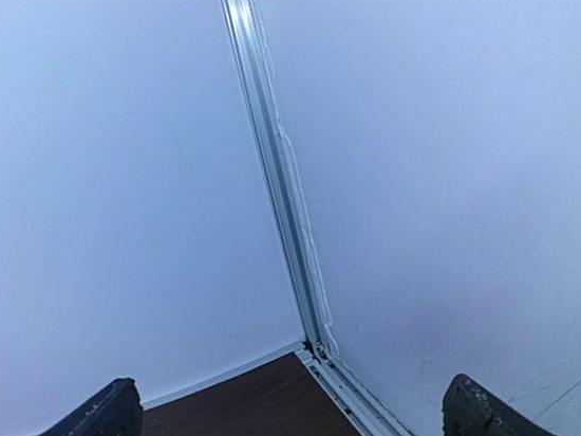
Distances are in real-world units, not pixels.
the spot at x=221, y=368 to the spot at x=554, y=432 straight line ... 50.0 centimeters
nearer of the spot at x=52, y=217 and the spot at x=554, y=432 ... the spot at x=554, y=432
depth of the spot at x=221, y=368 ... 56.5 centimeters
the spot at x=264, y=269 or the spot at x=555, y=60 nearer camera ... the spot at x=555, y=60
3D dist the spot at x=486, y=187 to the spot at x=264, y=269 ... 39.7 centimeters
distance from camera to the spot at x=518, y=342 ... 21.8 centimeters
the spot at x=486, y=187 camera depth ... 21.4 centimeters
